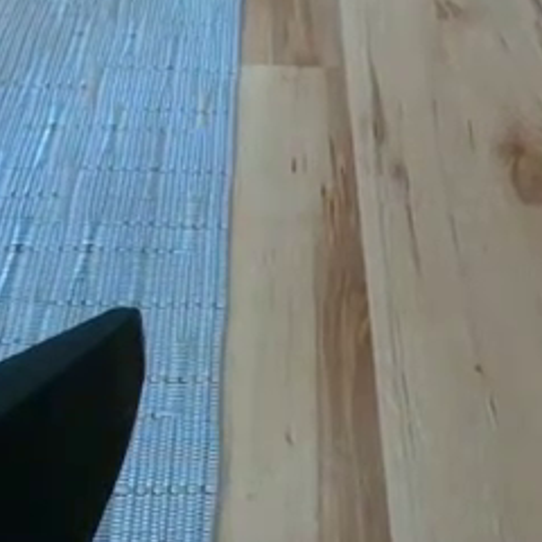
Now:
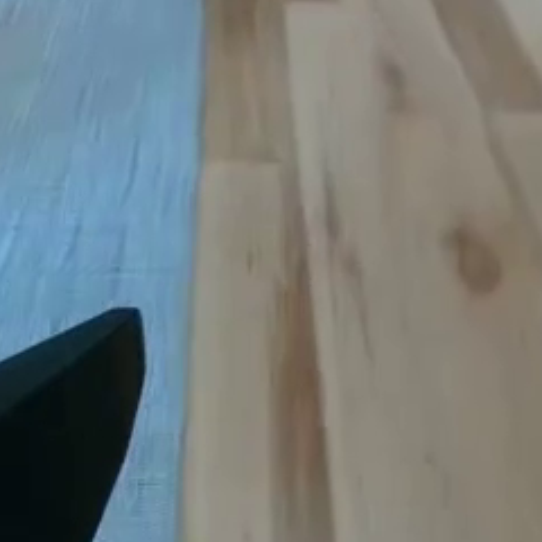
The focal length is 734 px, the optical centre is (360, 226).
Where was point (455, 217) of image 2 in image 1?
[507, 128]
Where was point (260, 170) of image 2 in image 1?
[304, 73]
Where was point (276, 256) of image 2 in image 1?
[321, 160]
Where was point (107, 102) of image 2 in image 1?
[145, 1]
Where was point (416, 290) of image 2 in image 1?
[467, 199]
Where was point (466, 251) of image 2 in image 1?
[519, 162]
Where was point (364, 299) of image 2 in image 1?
[412, 206]
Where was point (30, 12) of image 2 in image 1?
out of view
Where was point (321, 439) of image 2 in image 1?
[367, 344]
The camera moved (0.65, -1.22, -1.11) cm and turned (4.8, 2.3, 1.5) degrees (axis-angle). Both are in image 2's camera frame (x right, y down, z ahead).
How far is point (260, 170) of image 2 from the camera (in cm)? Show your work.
Same point in image 1: (304, 73)
Lens distortion: small
With the camera's turn undone = (304, 73) rotated by (-4.8, -2.3, -1.5) degrees = (272, 138)
Disparity in y = 138 - 170 = -32 px
Pixels from centre = 138 - 226 = -88 px
Depth = (focal length * move down - pixels from centre * move ahead) / disparity = (734 * (-1.22) - (-88) * (-1.11)) / (-32) = (-895.48 - 97.68) / (-32) = -993.16 / (-32) = 31.0 cm
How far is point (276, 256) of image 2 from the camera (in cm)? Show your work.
Same point in image 1: (321, 160)
Lens distortion: small
With the camera's turn undone = (321, 160) rotated by (-4.8, -2.3, -1.5) degrees = (291, 223)
Disparity in y = 223 - 256 = -33 px
Pixels from centre = 223 - 226 = -3 px
Depth = (focal length * move down - pixels from centre * move ahead) / disparity = (734 * (-1.22) - (-3) * (-1.11)) / (-33) = (-895.48 - 3.33) / (-33) = -898.81 / (-33) = 27.2 cm
